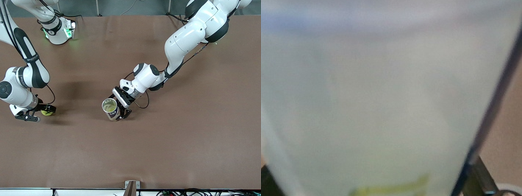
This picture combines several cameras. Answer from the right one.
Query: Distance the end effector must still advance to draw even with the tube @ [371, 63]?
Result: Something like 53 mm.
